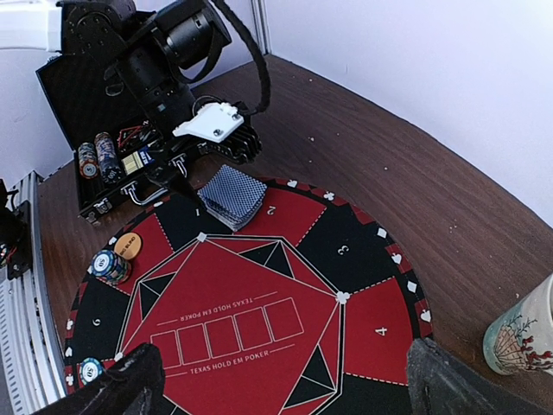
I want to touch the white patterned mug located at (519, 337). How should I move, in my own frame?
Right: 0.224 metres, down: 0.105 metres and forward: 0.065 metres
